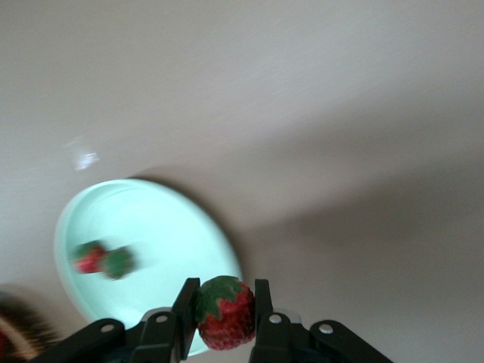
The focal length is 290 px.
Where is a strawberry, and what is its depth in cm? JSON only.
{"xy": [89, 253], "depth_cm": 31.1}
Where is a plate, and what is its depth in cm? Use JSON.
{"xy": [177, 243], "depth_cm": 28.9}
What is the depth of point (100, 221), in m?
0.307
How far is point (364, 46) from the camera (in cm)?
20.7
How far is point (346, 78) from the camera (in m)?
0.216
